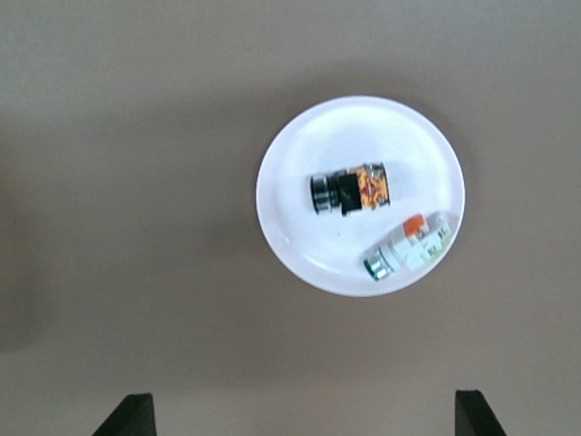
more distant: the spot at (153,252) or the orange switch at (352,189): spot at (153,252)
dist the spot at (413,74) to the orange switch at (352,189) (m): 0.111
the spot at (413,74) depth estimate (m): 0.424
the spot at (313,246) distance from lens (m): 0.483
